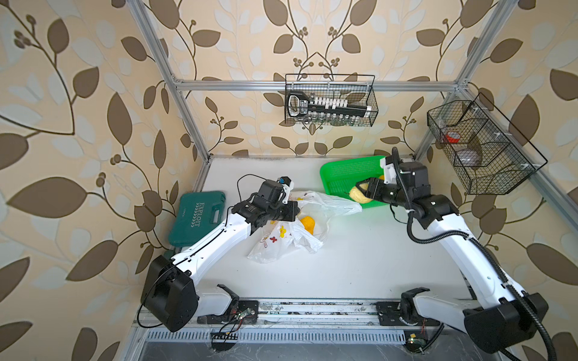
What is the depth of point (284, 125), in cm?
110.6
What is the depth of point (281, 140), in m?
1.193
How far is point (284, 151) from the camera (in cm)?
125.1
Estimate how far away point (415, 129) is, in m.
1.122
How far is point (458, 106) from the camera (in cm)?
95.0
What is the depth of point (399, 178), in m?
0.596
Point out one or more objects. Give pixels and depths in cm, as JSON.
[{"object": "black white tool set", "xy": [300, 103], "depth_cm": 85.5}, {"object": "red tape roll", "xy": [452, 137], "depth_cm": 82.8}]
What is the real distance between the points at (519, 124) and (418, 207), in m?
0.481
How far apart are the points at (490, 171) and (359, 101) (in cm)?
55.5
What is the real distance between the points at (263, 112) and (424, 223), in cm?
82.3
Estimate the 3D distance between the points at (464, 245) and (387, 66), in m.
0.735
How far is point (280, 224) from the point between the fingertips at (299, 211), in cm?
8.4
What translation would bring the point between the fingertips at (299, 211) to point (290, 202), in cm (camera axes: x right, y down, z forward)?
-3.0, -4.1, -9.5
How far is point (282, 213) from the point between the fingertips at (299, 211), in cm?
12.9
